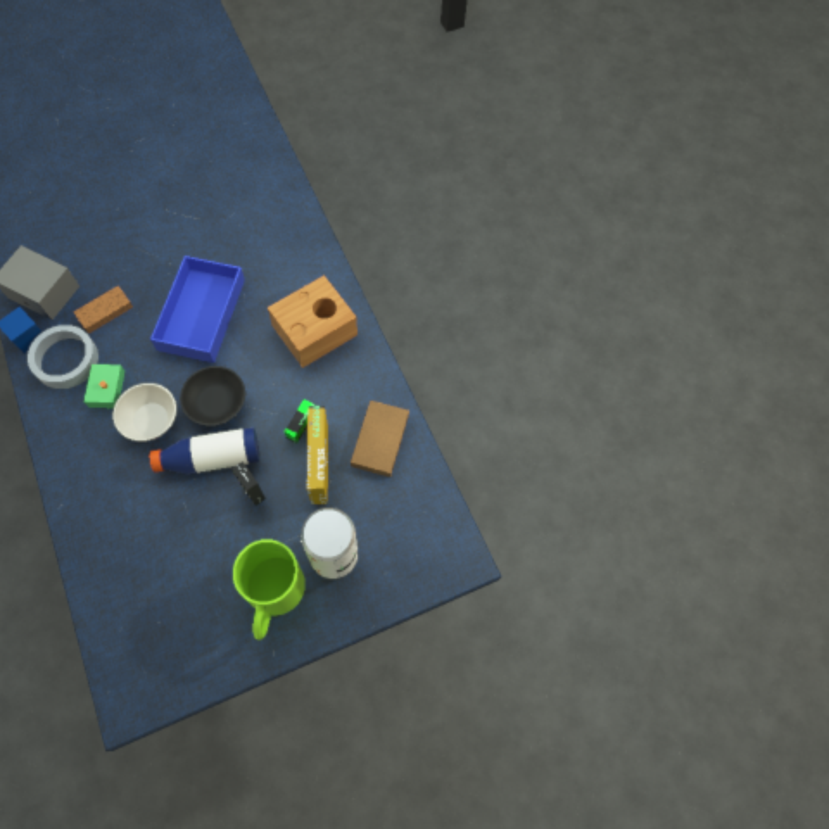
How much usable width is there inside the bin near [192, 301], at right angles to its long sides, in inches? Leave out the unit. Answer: 3.4
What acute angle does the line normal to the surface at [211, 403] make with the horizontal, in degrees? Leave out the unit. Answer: 90
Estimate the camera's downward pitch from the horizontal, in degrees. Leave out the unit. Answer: 67
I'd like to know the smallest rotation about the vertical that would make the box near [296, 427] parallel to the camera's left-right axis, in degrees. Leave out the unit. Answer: 64
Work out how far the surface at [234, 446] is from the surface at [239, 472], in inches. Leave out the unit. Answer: 2.2
